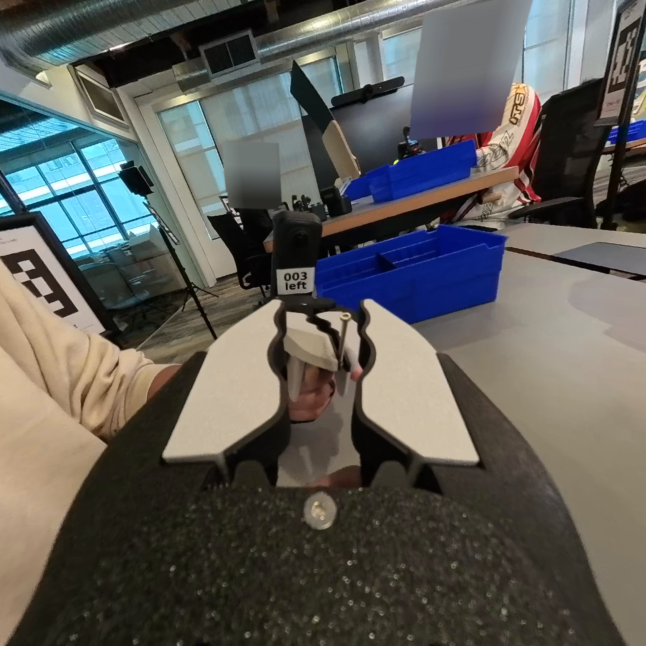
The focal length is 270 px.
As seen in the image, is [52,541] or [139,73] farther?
[139,73]

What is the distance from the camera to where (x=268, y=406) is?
73mm

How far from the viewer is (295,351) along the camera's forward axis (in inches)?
6.83

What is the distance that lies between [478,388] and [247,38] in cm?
475.7

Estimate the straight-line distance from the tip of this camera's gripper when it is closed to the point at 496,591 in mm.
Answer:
117

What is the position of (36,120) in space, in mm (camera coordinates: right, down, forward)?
(-3284, -2326, 3110)

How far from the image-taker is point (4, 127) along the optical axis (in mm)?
3084

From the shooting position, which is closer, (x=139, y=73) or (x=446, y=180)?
(x=446, y=180)

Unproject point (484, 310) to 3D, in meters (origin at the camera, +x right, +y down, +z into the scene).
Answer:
(0.253, -0.019, 0.425)

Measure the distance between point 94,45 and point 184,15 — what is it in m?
0.883

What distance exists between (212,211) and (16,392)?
17.475 feet

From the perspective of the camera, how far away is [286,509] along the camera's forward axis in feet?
0.162

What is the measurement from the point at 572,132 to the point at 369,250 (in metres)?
1.348

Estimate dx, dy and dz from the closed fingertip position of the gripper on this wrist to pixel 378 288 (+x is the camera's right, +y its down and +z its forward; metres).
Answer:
(0.083, -0.042, 0.263)

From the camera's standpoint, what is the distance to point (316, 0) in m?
3.397

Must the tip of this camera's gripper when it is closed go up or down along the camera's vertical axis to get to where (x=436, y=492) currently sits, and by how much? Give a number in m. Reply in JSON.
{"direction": "down", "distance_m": 0.045}

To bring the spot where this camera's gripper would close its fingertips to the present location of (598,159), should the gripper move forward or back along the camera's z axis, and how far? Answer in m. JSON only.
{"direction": "forward", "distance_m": 0.914}

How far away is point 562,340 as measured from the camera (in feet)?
1.053

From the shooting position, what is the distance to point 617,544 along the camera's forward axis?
160mm

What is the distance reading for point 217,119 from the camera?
4230mm

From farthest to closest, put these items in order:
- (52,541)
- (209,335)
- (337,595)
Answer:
(209,335), (52,541), (337,595)

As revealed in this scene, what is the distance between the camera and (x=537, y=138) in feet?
3.247

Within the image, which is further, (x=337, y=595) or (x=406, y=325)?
(x=406, y=325)

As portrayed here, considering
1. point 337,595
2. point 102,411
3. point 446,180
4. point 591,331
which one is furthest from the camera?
point 446,180

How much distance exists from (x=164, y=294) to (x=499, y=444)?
194.34 inches

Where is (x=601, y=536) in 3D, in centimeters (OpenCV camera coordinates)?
(17.0, 13.0, 16.5)

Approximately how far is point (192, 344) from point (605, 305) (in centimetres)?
286.0
